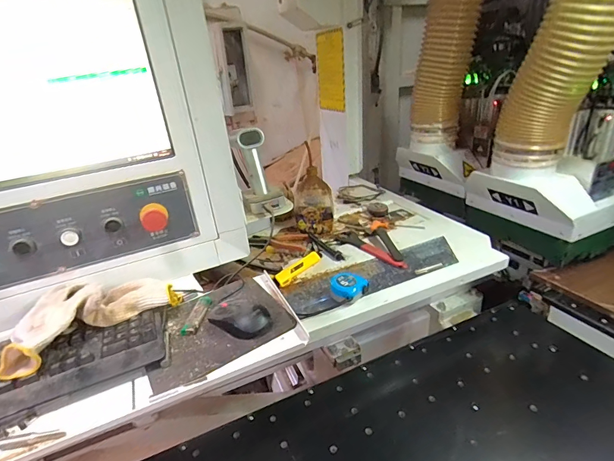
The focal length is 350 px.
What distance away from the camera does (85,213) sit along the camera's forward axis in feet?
1.854

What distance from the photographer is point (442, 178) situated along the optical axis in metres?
1.252

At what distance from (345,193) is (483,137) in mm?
494

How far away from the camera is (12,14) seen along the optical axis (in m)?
0.449

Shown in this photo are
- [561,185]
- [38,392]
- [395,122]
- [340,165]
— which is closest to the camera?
[38,392]

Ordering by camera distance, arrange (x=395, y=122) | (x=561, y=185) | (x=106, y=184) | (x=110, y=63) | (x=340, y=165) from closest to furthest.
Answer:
(x=110, y=63) < (x=106, y=184) < (x=561, y=185) < (x=340, y=165) < (x=395, y=122)

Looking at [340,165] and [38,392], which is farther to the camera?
[340,165]

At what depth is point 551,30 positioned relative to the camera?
72.9 centimetres

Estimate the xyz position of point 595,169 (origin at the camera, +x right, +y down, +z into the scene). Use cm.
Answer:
(72.2, -15.5, 91.2)

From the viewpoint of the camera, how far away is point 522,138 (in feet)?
2.983

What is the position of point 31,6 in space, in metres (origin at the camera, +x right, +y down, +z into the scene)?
(-0.368, -0.299, 0.454)

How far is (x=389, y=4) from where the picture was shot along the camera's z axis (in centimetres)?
149.6

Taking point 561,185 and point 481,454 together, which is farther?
point 561,185

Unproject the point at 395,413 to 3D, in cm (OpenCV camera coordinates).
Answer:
(16.2, 33.6, 66.9)

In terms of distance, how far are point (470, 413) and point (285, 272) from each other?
1.476ft

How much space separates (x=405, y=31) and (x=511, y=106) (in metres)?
0.892

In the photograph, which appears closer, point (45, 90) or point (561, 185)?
point (45, 90)

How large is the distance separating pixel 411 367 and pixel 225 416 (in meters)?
0.581

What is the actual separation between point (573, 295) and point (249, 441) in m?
0.828

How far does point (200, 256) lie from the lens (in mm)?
666

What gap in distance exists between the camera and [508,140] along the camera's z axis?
936 mm

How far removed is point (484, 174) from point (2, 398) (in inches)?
45.48

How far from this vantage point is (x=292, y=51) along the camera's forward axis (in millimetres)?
2517
